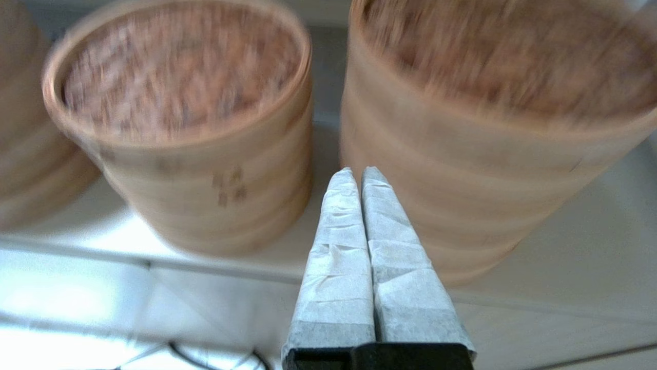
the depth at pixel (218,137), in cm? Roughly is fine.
It's 28 cm away.
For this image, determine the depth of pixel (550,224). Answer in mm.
Roughly 484 mm.
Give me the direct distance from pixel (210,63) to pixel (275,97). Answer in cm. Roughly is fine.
~9 cm
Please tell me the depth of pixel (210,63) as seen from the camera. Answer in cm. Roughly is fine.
It's roughly 34 cm from the lens.
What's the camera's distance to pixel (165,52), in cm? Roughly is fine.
34 cm, roughly.
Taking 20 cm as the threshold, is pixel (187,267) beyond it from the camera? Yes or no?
Yes
